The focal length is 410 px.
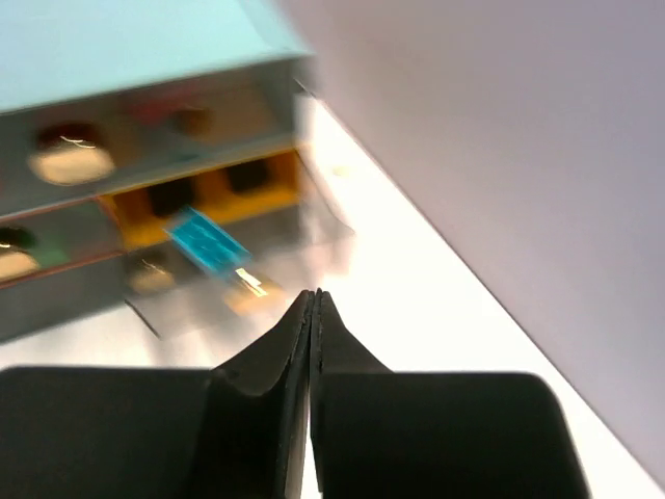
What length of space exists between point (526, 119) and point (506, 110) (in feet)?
0.07

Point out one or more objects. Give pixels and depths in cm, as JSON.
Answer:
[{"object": "cabinet", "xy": [126, 43], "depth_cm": 27.4}, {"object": "drawer", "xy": [302, 234], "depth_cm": 48.0}]

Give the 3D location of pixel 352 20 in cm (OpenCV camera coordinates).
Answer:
(2.3, -26.7, 45.8)

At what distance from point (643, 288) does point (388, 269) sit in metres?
0.23

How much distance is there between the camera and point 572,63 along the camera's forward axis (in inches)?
10.70

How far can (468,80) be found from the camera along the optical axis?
354 millimetres

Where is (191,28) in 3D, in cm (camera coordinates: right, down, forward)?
(-10.0, -16.1, 28.7)

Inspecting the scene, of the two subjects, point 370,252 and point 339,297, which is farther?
point 370,252

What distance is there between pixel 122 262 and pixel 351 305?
230mm

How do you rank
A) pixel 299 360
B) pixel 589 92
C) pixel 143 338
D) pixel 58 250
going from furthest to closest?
pixel 143 338 → pixel 58 250 → pixel 589 92 → pixel 299 360

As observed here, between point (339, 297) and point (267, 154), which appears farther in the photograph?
point (339, 297)

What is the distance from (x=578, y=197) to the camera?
0.31m

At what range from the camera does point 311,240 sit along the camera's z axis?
18.74 inches

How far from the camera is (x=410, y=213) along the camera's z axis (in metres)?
0.51

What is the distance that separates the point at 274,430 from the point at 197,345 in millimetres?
378

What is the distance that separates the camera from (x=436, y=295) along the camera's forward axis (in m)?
0.45

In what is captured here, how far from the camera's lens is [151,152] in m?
0.30

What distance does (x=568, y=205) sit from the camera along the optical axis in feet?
1.05
